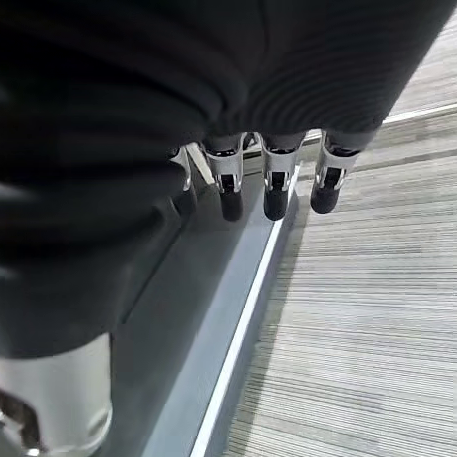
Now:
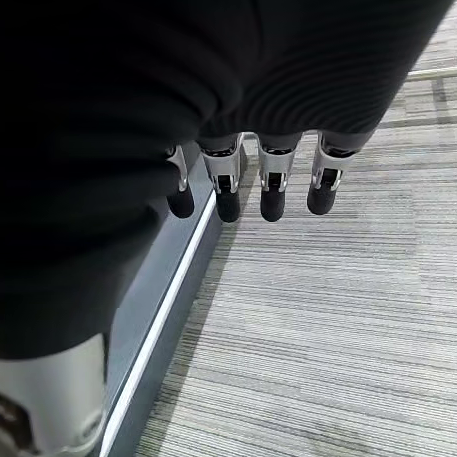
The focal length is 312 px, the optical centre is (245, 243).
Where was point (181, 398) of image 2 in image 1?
[249, 448]
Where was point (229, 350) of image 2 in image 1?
[296, 397]
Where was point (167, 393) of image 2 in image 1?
[235, 442]
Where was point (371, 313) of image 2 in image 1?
[450, 357]
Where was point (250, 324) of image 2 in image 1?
[316, 369]
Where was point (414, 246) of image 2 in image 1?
out of view
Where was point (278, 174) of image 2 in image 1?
on the gripper
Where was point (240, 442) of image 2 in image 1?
out of view
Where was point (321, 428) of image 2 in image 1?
out of view
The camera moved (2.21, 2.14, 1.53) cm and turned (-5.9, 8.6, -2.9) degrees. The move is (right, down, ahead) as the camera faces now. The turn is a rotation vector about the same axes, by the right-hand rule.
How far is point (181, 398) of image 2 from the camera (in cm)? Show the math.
In image 1: (249, 448)
Lens distortion: small
Corrected for the turn = (249, 448) rotated by (5.9, -8.6, 2.9) degrees = (194, 406)
Shift in x = 194 - 181 = 13 px
Pixels from centre = 194 - 245 = -51 px
Depth = (focal length * move right - pixels from centre * move ahead) / shift = (312 * 2.21 - (-51) * 1.53) / 13 = (689.52 - (-78.03)) / 13 = 767.55 / 13 = 59.0 cm
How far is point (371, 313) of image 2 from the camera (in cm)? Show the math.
In image 1: (450, 357)
Lens distortion: small
Corrected for the turn = (450, 357) rotated by (5.9, -8.6, 2.9) degrees = (379, 322)
Shift in y = 322 - 313 = 9 px, too small to triangulate
Estimated depth ~ 57.8 cm
